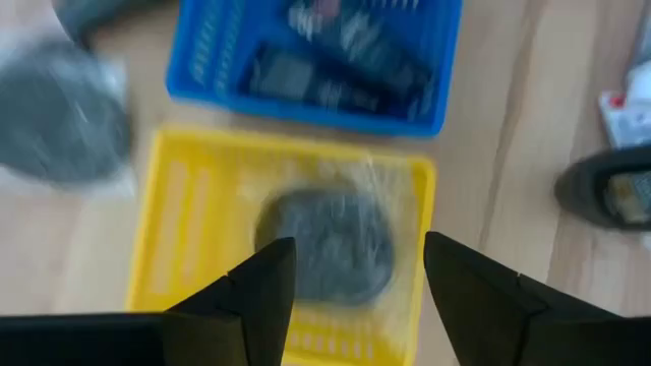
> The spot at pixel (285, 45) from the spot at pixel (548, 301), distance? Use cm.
Roughly 21.4 centimetres
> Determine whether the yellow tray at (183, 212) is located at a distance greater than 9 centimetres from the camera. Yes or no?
Yes
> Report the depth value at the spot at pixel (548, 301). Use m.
Roughly 0.062 metres
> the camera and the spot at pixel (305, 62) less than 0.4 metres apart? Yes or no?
Yes
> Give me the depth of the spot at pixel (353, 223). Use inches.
Roughly 7.2 inches
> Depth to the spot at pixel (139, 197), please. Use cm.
Roughly 23.7 centimetres
